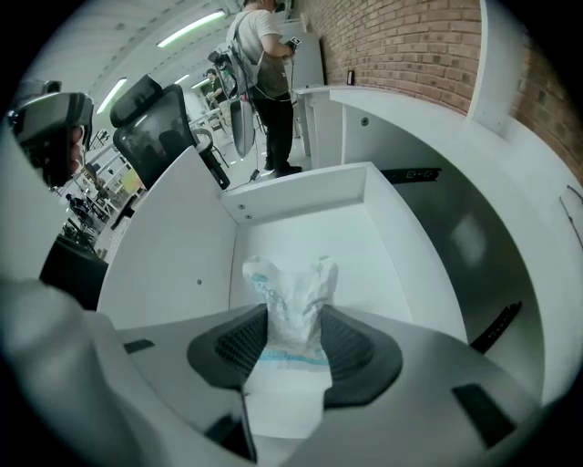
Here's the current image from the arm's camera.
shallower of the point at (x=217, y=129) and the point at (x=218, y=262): the point at (x=218, y=262)
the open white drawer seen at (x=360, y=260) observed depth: 0.216 m
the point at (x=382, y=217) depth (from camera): 0.213 m
